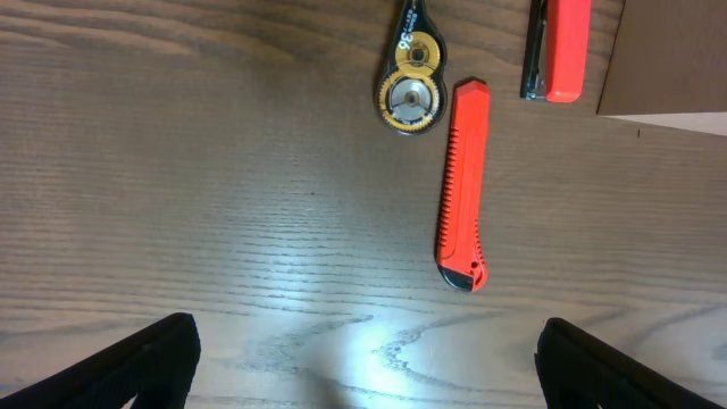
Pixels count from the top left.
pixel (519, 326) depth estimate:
0.302 m
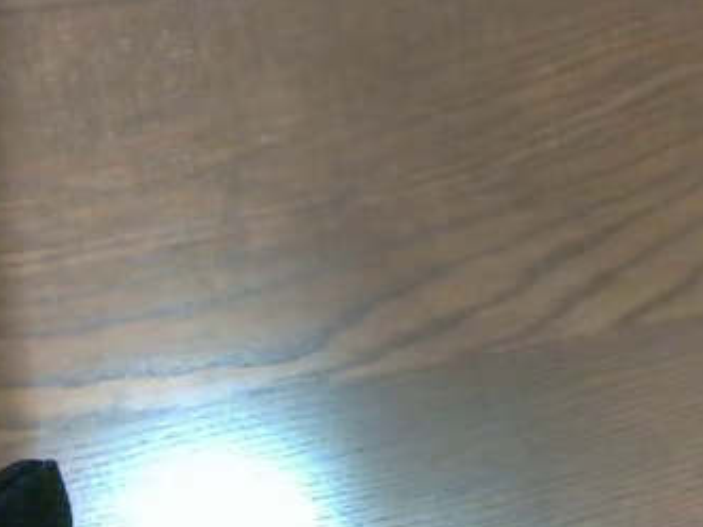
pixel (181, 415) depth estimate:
0.342 m
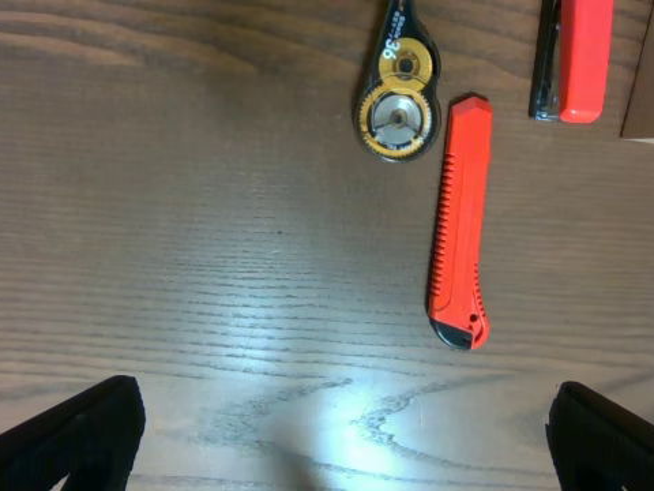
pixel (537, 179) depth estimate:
0.265 m
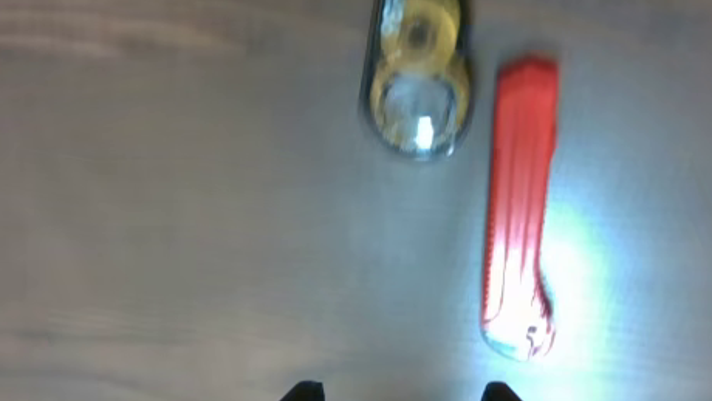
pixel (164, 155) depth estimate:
0.269 m
